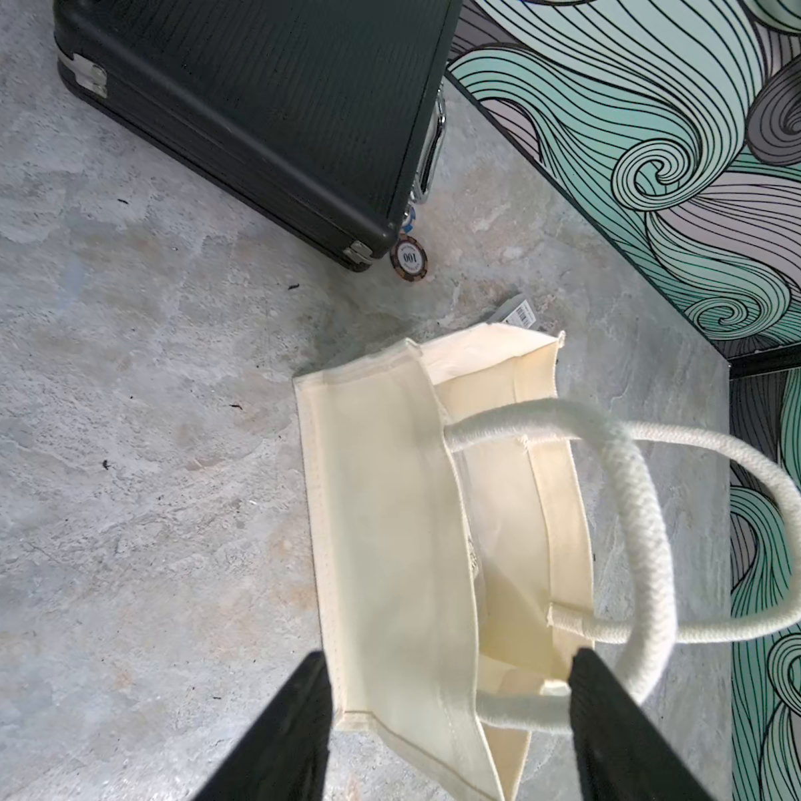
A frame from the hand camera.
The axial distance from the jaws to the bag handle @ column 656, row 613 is 2 cm.
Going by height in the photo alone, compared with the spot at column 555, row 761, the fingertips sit higher.
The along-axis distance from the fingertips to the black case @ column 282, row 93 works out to 29 cm.
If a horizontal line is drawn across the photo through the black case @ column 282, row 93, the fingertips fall below it.
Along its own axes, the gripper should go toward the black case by 11 cm left and 13 cm up.
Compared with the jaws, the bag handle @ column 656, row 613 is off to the right.
